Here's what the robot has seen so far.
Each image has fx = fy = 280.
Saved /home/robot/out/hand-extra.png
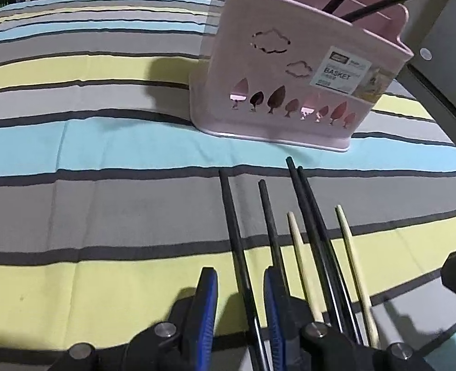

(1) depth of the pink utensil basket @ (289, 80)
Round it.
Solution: 18cm
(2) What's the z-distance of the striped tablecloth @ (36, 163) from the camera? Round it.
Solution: 15cm
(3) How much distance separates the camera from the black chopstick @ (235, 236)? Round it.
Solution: 16cm
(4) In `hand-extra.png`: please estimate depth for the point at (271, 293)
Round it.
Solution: 10cm
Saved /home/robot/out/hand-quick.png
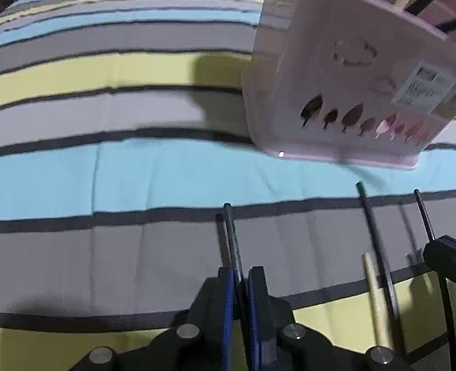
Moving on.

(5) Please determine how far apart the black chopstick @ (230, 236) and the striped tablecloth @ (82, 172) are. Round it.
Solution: 9cm
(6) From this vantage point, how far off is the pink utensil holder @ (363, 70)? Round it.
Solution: 12cm
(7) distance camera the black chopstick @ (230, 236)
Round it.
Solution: 14cm
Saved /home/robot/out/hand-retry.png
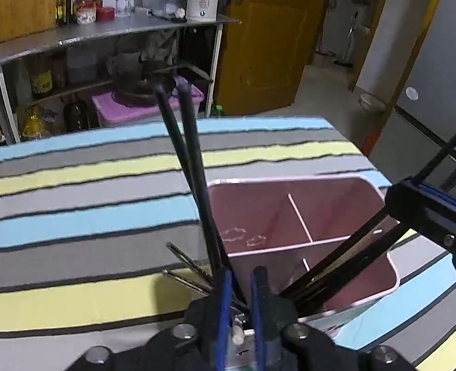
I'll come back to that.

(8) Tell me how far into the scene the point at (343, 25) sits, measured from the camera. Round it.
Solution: 322cm
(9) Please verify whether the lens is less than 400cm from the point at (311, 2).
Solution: yes
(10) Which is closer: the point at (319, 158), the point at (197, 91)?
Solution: the point at (319, 158)
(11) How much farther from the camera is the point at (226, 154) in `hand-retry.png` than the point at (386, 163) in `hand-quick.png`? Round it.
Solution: 27cm
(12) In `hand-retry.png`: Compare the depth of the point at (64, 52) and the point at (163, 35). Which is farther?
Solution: the point at (163, 35)
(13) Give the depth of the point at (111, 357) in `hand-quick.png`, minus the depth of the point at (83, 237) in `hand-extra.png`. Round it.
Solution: -7cm
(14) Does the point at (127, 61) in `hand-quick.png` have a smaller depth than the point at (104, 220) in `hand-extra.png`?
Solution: no
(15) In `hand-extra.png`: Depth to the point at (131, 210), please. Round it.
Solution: 15cm
